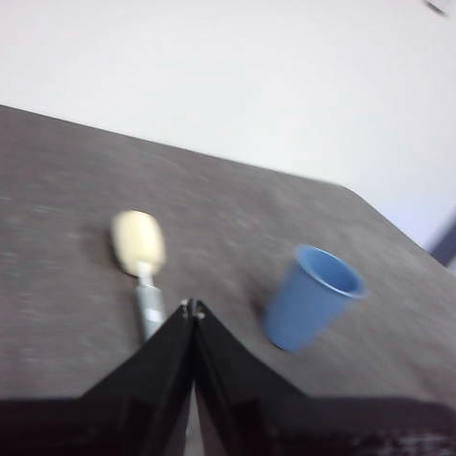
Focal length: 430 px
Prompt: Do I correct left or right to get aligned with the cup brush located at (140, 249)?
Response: Hmm, left.

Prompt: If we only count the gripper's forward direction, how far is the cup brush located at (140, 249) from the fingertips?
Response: The cup brush located at (140, 249) is 34 cm ahead.

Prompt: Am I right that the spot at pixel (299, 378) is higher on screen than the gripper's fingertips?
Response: No.

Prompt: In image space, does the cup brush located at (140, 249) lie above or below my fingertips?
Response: The cup brush located at (140, 249) appears above the fingertips in the shot.

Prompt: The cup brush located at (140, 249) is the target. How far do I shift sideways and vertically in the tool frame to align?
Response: To center the cup brush located at (140, 249) on the tool axis, the gripper moves 6 cm left and 12 cm down.

